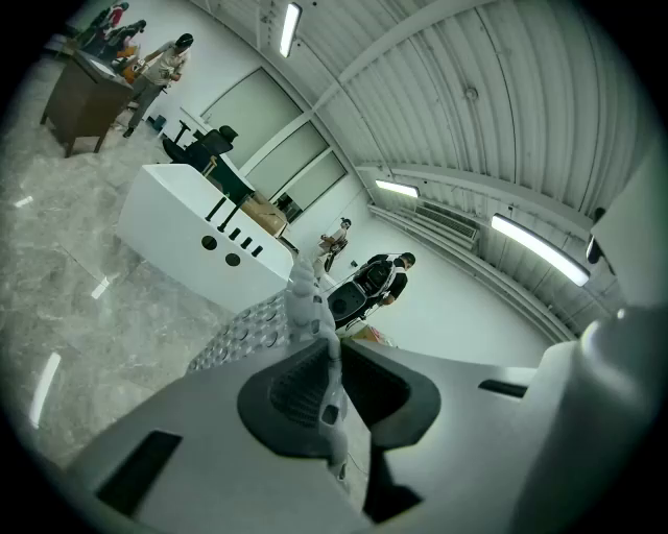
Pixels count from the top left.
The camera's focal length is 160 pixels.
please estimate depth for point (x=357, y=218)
It's roughly 4.53 m from the lens.
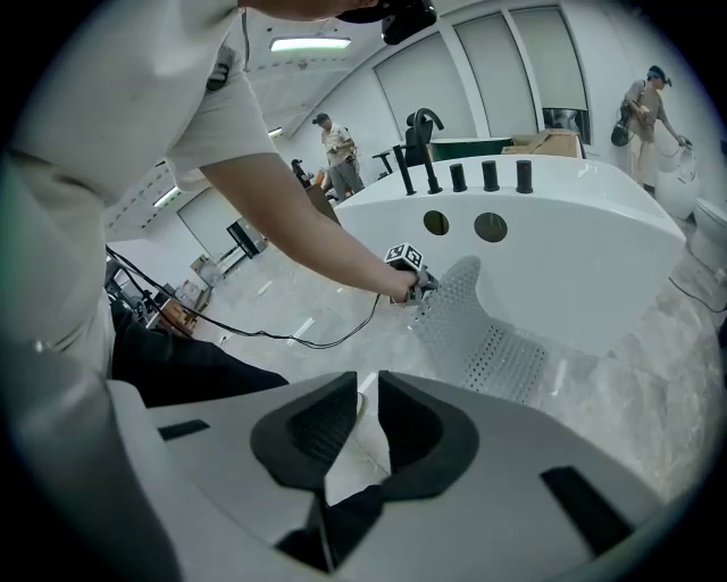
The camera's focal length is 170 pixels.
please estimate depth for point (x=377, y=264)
It's roughly 0.36 m from the lens.
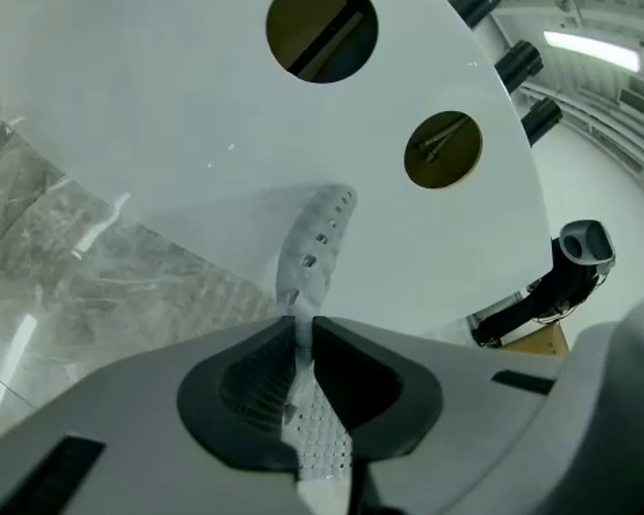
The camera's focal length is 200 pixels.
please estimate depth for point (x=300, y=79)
It's roughly 0.15 m from the lens.
